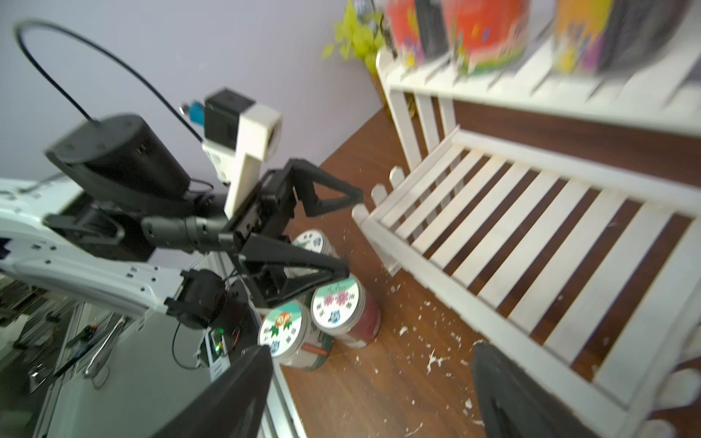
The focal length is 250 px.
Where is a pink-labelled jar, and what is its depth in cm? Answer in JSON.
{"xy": [347, 315], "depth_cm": 34.1}
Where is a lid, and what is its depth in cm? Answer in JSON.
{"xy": [281, 327], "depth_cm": 38.1}
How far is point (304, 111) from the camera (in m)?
0.73
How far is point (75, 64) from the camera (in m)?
0.47
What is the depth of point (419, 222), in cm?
33.8
